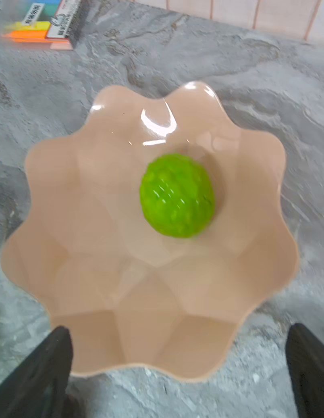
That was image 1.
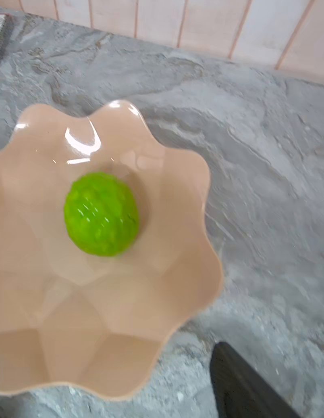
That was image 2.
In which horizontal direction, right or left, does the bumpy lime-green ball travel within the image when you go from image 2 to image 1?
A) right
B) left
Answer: A)
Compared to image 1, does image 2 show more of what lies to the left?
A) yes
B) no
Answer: B)
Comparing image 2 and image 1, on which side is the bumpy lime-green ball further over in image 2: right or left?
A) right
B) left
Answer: B)
